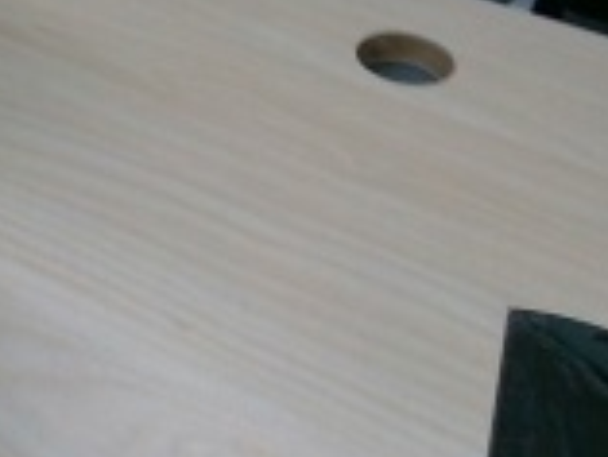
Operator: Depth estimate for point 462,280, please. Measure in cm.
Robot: 33.8
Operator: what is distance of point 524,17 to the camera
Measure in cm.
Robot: 50.1
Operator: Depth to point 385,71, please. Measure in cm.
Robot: 46.3
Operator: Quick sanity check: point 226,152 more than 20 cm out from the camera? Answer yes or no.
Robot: yes
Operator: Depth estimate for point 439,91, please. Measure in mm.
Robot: 432
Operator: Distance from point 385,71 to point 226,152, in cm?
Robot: 12.6
